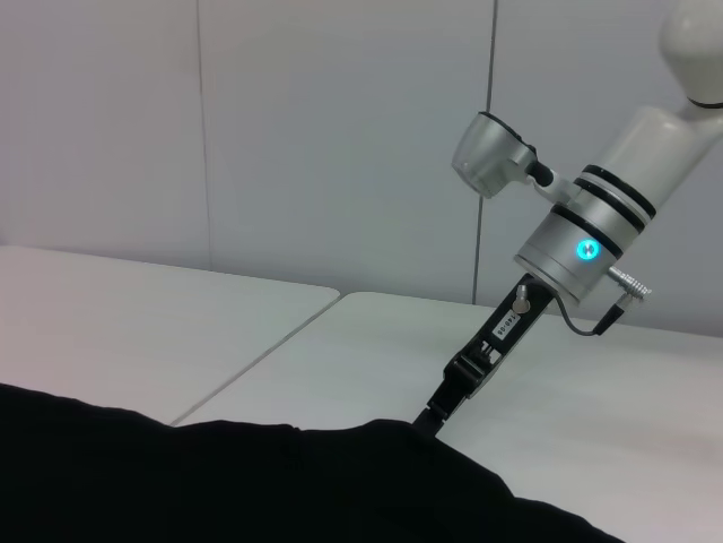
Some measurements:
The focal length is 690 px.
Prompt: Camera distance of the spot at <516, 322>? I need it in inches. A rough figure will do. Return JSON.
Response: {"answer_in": 19}

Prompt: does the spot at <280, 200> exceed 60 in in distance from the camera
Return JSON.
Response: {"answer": false}

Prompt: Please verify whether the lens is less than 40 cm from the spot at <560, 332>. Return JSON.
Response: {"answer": false}

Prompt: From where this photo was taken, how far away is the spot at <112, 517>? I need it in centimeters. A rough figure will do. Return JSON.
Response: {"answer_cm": 43}

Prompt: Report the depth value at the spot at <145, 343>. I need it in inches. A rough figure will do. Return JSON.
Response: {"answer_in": 28}

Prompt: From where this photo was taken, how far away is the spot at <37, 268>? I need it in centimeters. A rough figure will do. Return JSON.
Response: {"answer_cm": 95}

